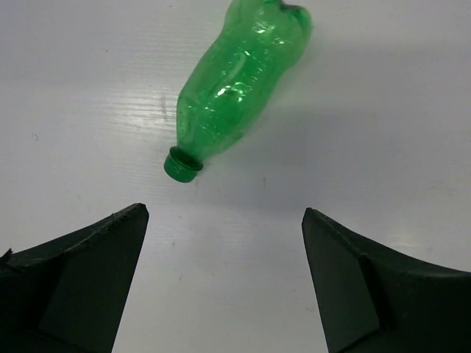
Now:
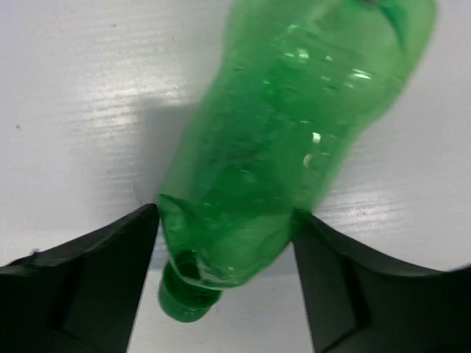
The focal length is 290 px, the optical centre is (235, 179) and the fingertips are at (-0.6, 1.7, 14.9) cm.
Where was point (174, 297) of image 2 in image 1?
[173, 157]
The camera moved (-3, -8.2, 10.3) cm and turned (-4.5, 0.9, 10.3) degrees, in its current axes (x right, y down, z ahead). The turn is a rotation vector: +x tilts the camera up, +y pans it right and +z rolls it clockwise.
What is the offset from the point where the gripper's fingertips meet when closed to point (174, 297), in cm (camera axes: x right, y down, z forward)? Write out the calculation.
In image 1: (173, 157)
Lens distortion: small
Without the rotation = (173, 157) rotated by (4.5, -0.9, -10.3) degrees = (163, 146)
Parallax in y = 146 - 297 = -151 px
Pixels from centre = 146 - 179 = -33 px
Depth = (focal length · move down - pixels from centre · move ahead) / parallax = (290 · (-8.2) - (-33) · 10.3) / (-151) = (-2378 - (-339.9)) / (-151) = -2038.1 / (-151) = 13.5 cm
Right of the camera = (x - centre x) · depth / focal length = (174 - 235) · 13.5 / 290 = -2.8 cm
Down from the camera = (y - centre y) · depth / focal length = (297 - 179) · 13.5 / 290 = 5.5 cm
Offset = (right, down, depth) - fingertips = (-2.8, 5.5, 13.5) - (-0.6, 1.7, 14.9) = (-2.2, 3.8, -1.4) cm
Between the fingers? maybe
